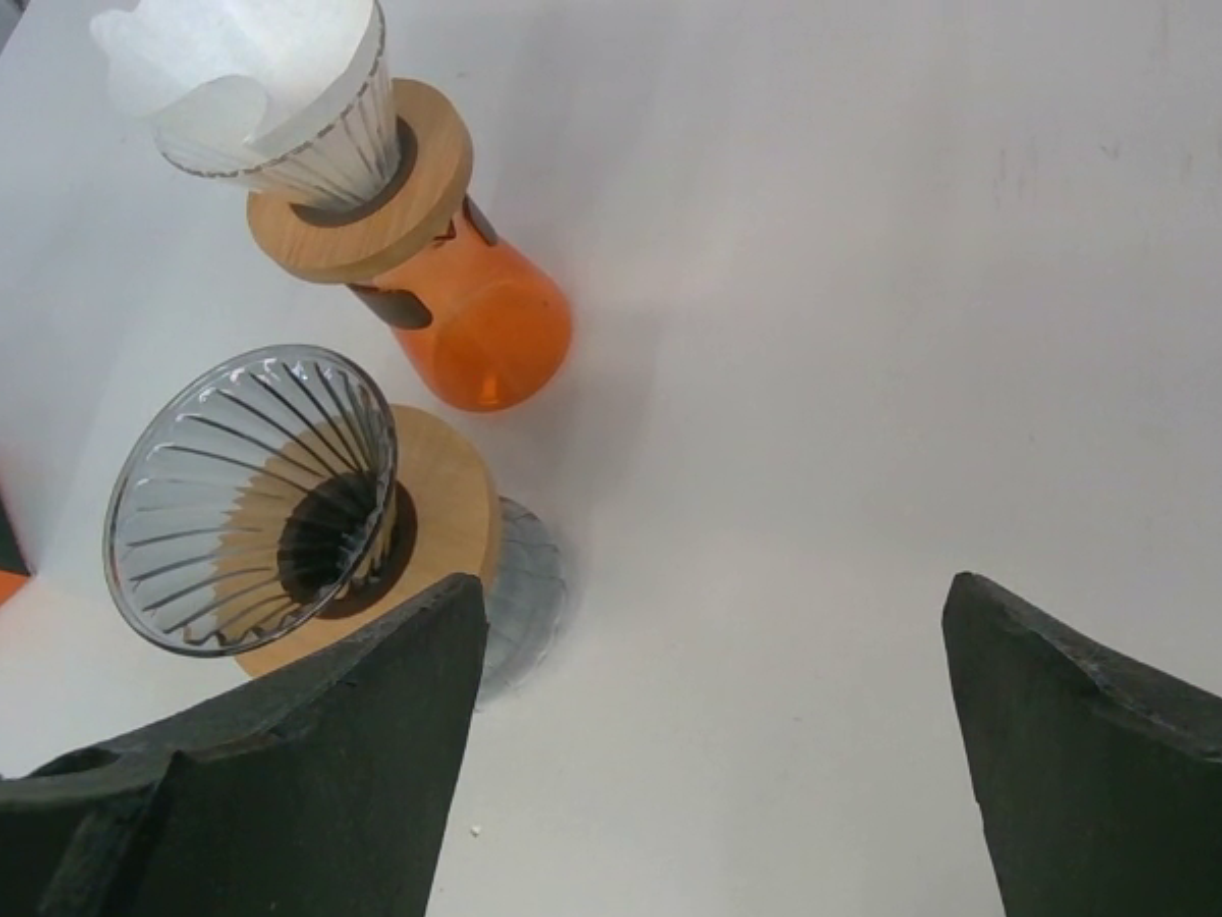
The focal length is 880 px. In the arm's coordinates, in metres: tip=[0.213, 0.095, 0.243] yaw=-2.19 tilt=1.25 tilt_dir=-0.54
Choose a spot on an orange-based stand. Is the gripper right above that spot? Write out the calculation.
Orange-based stand: pixel (473, 310)
Where the gripper would land: (843, 724)
Offset right in the image ≈ -0.162 m
Offset up in the image ≈ 0.187 m
Image right, in the arm's axes = (cos(yaw), sin(yaw)) = (cos(-2.19), sin(-2.19)) = (-0.580, -0.814)
Image up, in the arm's axes = (-sin(yaw), cos(yaw)) = (0.814, -0.580)
Move = offset right · image right + offset up · image up = -0.162 · (-0.580, -0.814) + 0.187 · (0.814, -0.580) = (0.246, 0.023) m
New position = tip + move = (0.213, 0.095) + (0.246, 0.023) = (0.459, 0.118) m
Length of the move = √(0.246² + 0.023²) = 0.247 m
Lined up (within 0.02 m)? 0.247 ≥ 0.02, so no
